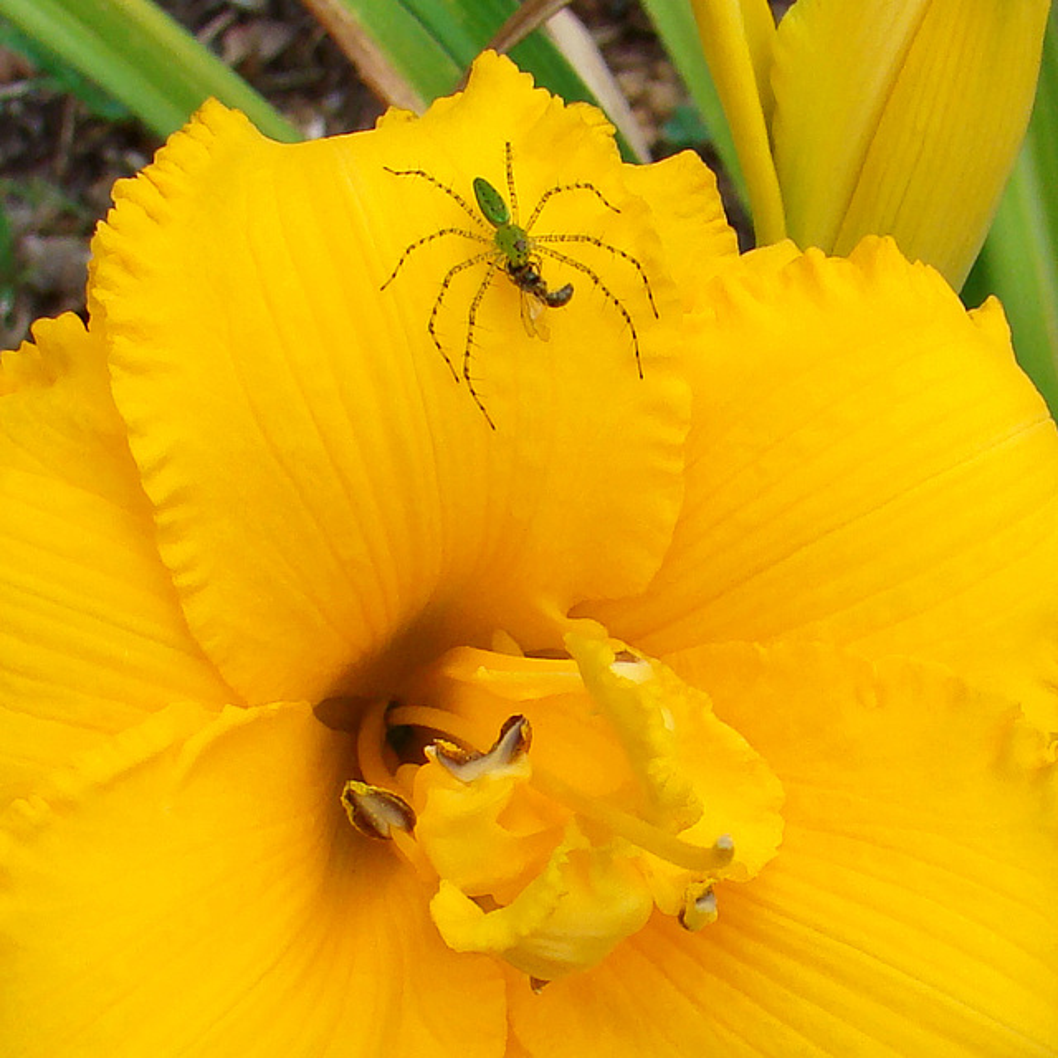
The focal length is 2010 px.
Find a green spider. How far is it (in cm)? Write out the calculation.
Location: (514, 262)
Edge pixels: (386, 169), (657, 314)
Span in pixels = √((657 − 386)² + (314 − 169)²) = 307 px
Real span ≈ 2.8 cm
Distance from the camera = focal length × real span / span in pixels = 2010 × 2.8 / 307 = 18.3 cm
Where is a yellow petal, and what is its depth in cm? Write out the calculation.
Location: (366, 392)
Edge pixels: (93, 303), (678, 462)
Span in pixels = √((678 − 93)² + (462 − 303)²) = 606 px
Real span ≈ 5.6 cm
Distance from the camera = focal length × real span / span in pixels = 2010 × 5.6 / 606 = 18.6 cm
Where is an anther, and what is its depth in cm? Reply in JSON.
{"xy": [488, 761], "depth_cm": 18.1}
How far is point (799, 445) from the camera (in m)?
0.197
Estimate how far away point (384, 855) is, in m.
0.202
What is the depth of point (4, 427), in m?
0.182
